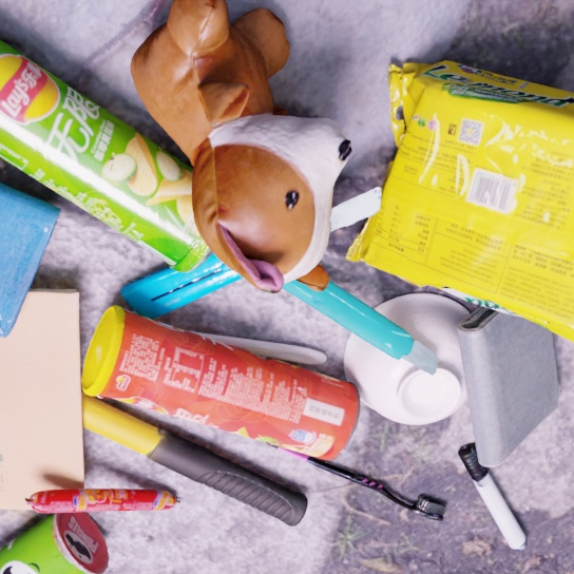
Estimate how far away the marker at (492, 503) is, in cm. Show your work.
Edges: (464, 444), (523, 549)
Physical size parallel to the image plane ≈ 11.0 cm
Size in the image = √((523 - 464)² + (549 - 444)²) = 120 px
Focal length ≈ 970 px
Depth = focal length · physical size / size in the image = 970 · 11.0 / 120 = 88.9 cm
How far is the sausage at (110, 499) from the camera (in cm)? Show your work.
Edges: (27, 502), (175, 497)
Physical size parallel to the image plane ≈ 12.7 cm
Size in the image = √((175 - 27)² + (502 - 497)²) = 148 px
Depth = focal length · physical size / size in the image = 970 · 12.7 / 148 = 83.2 cm
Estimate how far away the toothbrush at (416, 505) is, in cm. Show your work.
Edges: (288, 451), (444, 510)
Physical size parallel to the image plane ≈ 15.0 cm
Size in the image = √((444 - 288)² + (510 - 451)²) = 167 px
Depth = focal length · physical size / size in the image = 970 · 15.0 / 167 = 87.1 cm
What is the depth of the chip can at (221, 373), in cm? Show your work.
Edges: (87, 347), (356, 421)
Physical size parallel to the image plane ≈ 22.2 cm
Size in the image = √((356 - 87)² + (421 - 347)²) = 279 px
Depth = focal length · physical size / size in the image = 970 · 22.2 / 279 = 77.2 cm
